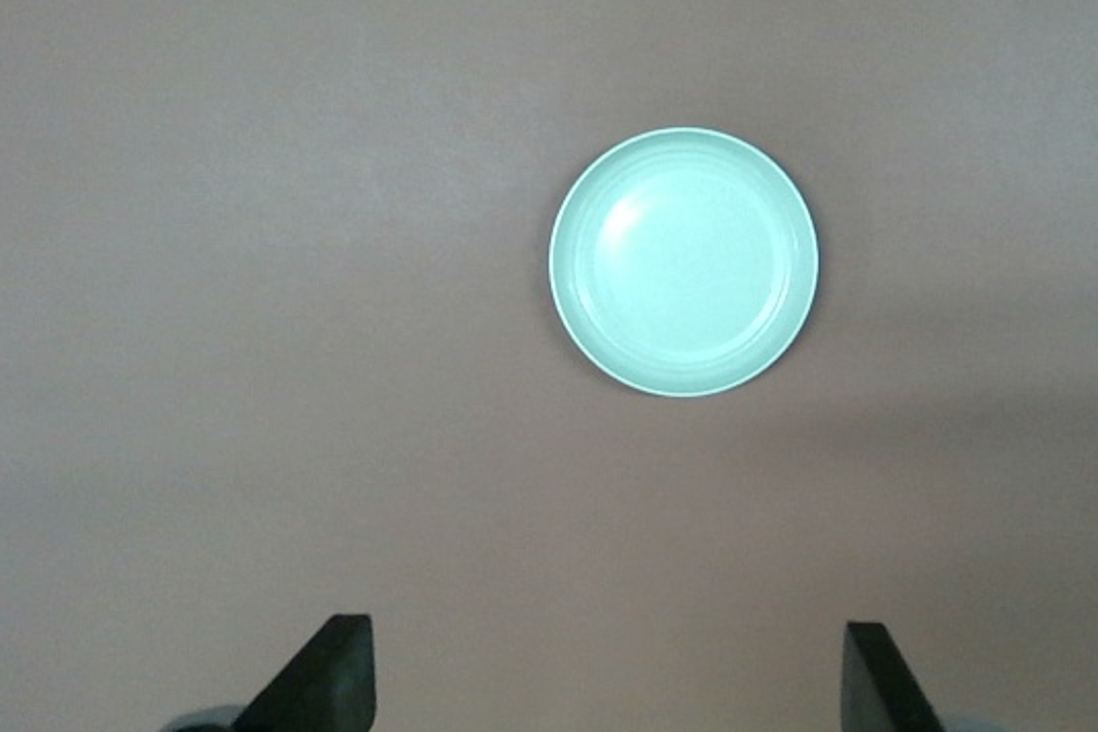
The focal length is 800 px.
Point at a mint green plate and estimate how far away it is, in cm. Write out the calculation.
Position in the image: (683, 249)
Edge pixels: (550, 262), (817, 262)
Apparent size = 817 − 550 = 267 px
Actual size ≈ 20.0 cm
Depth = focal length × actual size ÷ apparent size = 800 × 20.0 ÷ 267 = 59.9 cm
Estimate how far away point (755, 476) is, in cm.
64.7
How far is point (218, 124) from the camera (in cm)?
60.2
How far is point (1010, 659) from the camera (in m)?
0.672
